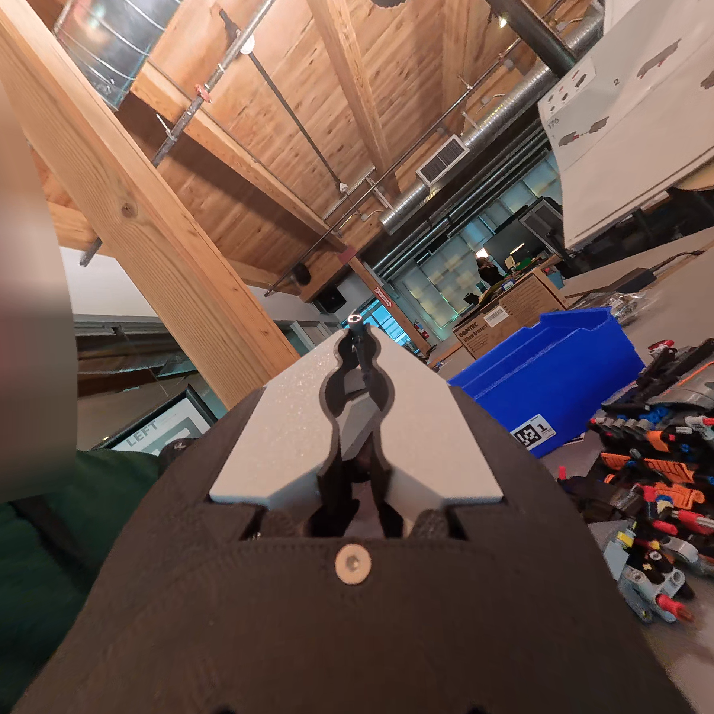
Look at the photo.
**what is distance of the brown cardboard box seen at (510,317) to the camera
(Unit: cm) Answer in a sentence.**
Looking through the camera, the brown cardboard box seen at (510,317) is about 87.5 cm away.

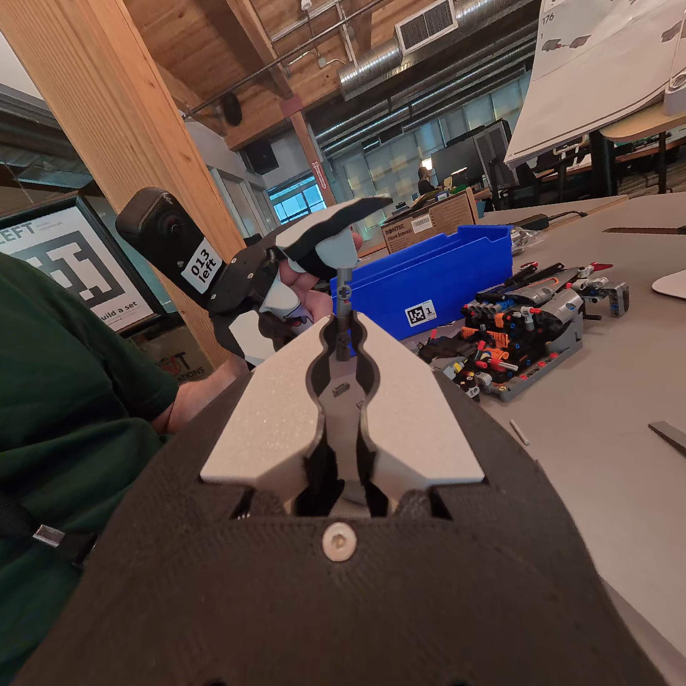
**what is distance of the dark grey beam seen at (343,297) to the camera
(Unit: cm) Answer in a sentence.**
Looking through the camera, the dark grey beam seen at (343,297) is about 14.3 cm away.

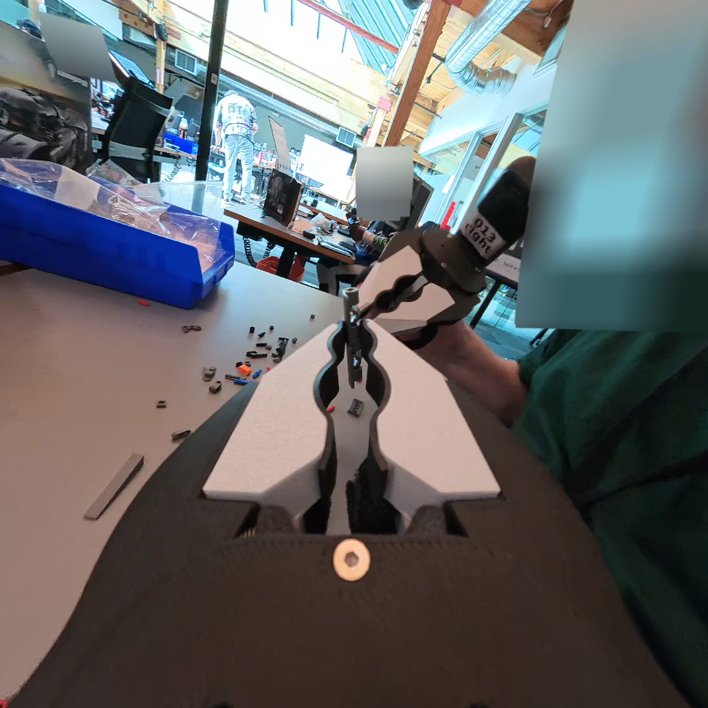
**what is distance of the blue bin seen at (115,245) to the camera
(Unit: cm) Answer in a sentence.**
Looking through the camera, the blue bin seen at (115,245) is about 39.2 cm away.

